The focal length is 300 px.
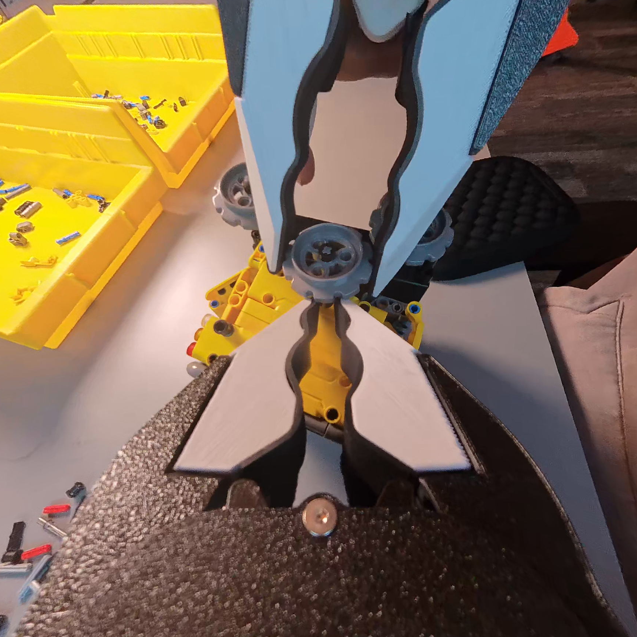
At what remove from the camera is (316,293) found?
12.5 centimetres

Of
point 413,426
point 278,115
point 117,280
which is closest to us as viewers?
point 413,426

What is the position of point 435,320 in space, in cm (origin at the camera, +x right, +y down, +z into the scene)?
(10.2, 0.2, 25.2)

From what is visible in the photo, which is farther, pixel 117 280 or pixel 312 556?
pixel 117 280

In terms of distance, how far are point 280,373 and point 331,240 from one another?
72 mm

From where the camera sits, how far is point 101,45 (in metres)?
0.451

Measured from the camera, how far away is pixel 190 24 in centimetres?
39.8

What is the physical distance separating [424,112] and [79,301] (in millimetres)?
324

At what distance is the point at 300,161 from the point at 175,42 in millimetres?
473

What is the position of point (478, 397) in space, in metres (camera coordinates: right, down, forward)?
(0.122, 0.060, 0.217)

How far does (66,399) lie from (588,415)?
410 mm

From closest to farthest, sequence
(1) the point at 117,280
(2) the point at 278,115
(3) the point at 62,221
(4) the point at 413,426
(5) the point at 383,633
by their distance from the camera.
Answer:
1. (5) the point at 383,633
2. (4) the point at 413,426
3. (2) the point at 278,115
4. (1) the point at 117,280
5. (3) the point at 62,221

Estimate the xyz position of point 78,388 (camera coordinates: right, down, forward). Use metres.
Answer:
(-0.203, 0.061, 0.259)

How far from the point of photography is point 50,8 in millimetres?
578

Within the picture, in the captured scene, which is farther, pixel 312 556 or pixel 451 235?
pixel 451 235

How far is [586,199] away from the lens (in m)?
1.222

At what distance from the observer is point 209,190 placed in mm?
371

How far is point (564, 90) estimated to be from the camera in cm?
159.8

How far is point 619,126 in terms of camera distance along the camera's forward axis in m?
1.411

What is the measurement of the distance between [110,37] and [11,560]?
0.601 m

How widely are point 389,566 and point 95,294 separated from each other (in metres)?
0.351

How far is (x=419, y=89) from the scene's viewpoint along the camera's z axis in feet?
0.307

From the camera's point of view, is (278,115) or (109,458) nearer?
(278,115)
